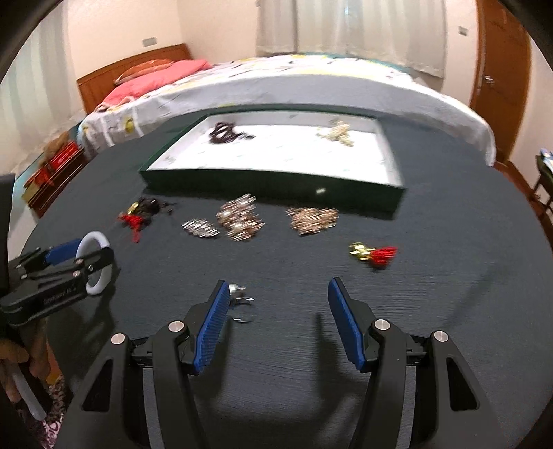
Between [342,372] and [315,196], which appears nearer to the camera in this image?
[342,372]

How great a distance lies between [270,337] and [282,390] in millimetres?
39

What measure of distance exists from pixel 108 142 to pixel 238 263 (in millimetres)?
1197

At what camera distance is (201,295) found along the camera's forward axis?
0.521 feet

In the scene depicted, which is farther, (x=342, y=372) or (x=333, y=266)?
(x=333, y=266)

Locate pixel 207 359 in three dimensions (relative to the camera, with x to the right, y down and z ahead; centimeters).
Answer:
(-2.7, 4.9, 6.7)

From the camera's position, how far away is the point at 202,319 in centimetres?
8.0

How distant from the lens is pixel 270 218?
20.8cm

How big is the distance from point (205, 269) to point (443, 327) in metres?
0.207

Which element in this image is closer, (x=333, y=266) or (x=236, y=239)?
(x=333, y=266)

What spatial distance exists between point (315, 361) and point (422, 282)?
0.110 meters

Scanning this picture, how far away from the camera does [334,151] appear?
284 mm

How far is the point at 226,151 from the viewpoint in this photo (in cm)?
30.7

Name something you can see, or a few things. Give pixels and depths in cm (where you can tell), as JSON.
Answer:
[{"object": "charm", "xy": [375, 255], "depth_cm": 15.9}, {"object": "tray", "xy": [277, 178], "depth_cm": 20.2}, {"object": "brooches", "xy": [240, 221], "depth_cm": 19.3}, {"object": "pearl ring", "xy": [240, 297]}, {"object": "tabletop", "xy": [432, 276], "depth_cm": 14.8}, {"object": "white bangle", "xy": [104, 278]}]

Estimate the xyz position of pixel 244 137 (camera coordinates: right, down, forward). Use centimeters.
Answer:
(-6.0, -16.2, 33.5)

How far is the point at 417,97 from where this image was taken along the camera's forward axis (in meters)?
0.385

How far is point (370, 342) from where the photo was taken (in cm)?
6.7

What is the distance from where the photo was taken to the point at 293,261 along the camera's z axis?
0.174m
